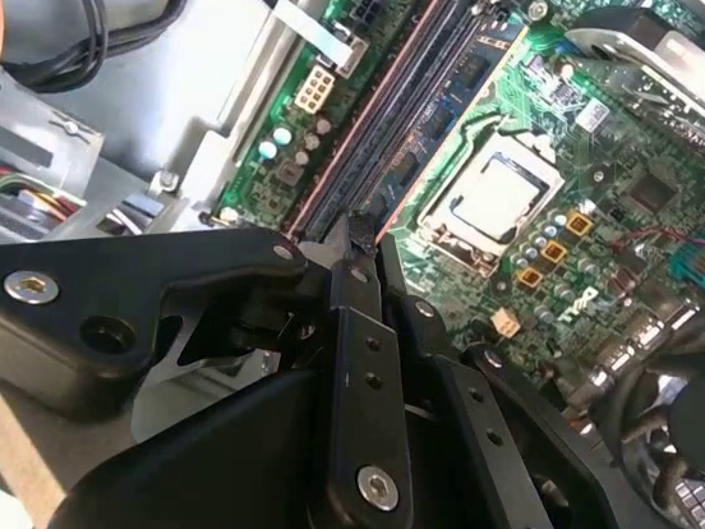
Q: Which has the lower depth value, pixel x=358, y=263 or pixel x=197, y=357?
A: pixel x=197, y=357
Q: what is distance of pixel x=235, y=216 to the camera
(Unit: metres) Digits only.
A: 0.263
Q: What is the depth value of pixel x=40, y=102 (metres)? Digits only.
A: 0.195
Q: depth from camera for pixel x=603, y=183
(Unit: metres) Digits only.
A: 0.258
